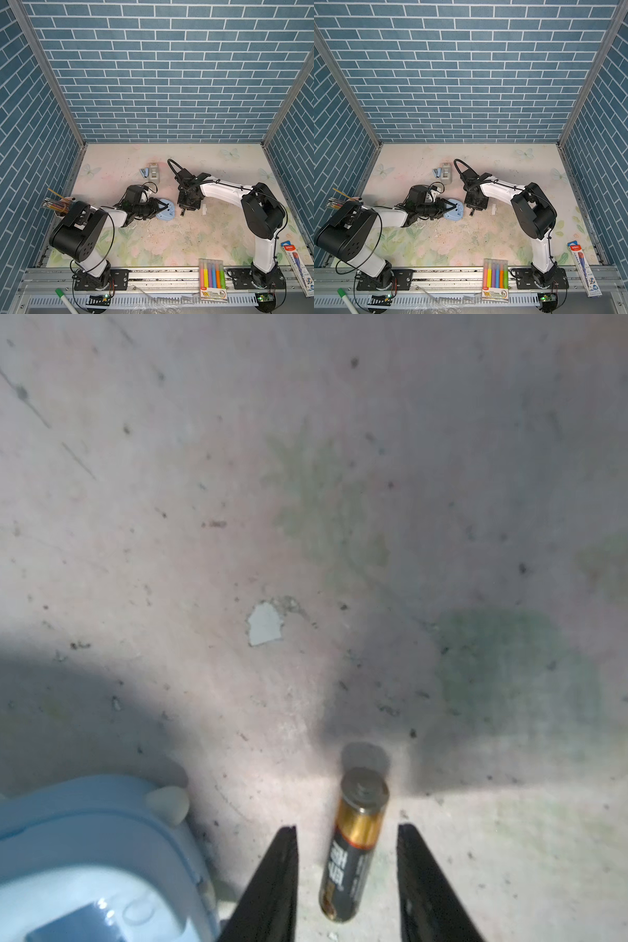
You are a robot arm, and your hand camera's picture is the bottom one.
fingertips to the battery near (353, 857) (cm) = 1
